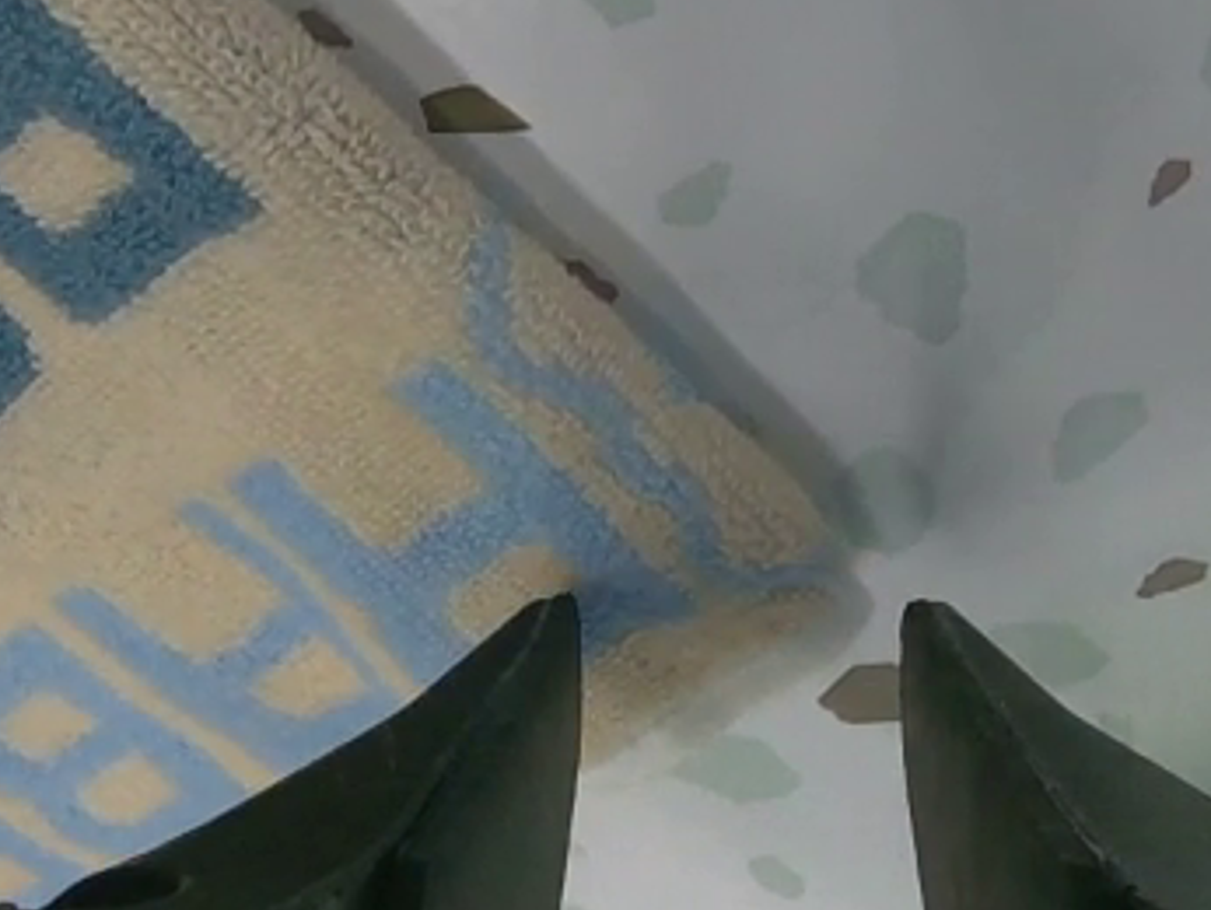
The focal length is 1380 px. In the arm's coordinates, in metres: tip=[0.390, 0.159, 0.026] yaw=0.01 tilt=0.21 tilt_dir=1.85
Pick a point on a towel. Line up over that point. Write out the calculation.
Towel: pixel (96, 418)
Spot straight below the gripper: (739, 578)
Offset right in the image ≈ -0.070 m
Offset up in the image ≈ 0.018 m
Image right, in the arm's axes = (cos(yaw), sin(yaw)) = (cos(0.01), sin(0.01)) = (1.000, 0.010)
Image up, in the arm's axes = (-sin(yaw), cos(yaw)) = (-0.010, 1.000)
Move = offset right * image right + offset up * image up = -0.070 * (1.000, 0.010) + 0.018 * (-0.010, 1.000) = (-0.070, 0.017) m
New position = tip + move = (0.390, 0.159) + (-0.070, 0.017) = (0.320, 0.176) m
Length of the move = sqrt((-0.070)^2 + 0.017^2) = 0.072 m
Lined up already (within 0.02 m)? 0.072 >= 0.02, so no
